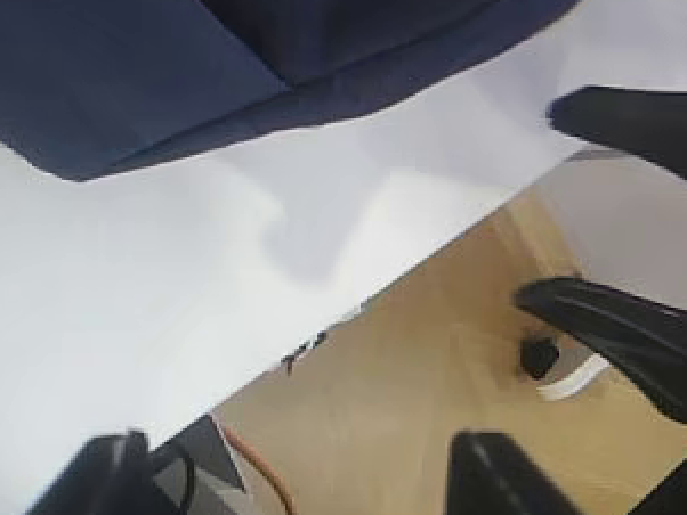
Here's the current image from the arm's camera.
Query: Can you tell how far the surface at [115, 151] is from the camera?
A: 1.6 ft B: 0.9 ft
Result: B
Query: How far into the scene is the surface at [99, 363], counting from the camera?
A: 2.2 ft B: 1.1 ft C: 8.4 ft D: 4.3 ft
Result: B
Query: Need the closer of the surface at [503, 251] and the surface at [78, 146] to the camera.
A: the surface at [503, 251] B: the surface at [78, 146]
Result: B
Query: Looking at this photo, is the surface at [402, 347] or the surface at [589, 468] farther from where the picture was taken?
A: the surface at [589, 468] B: the surface at [402, 347]
Result: A
Query: What's the spatial distance between the surface at [421, 504] and the surface at [503, 251]?
A: 1.2 ft B: 0.7 ft
Result: A
Query: Checking: how far is the surface at [421, 504] from my camera right now?
A: 4.7 ft B: 8.1 ft C: 2.7 ft D: 1.6 ft
Result: A
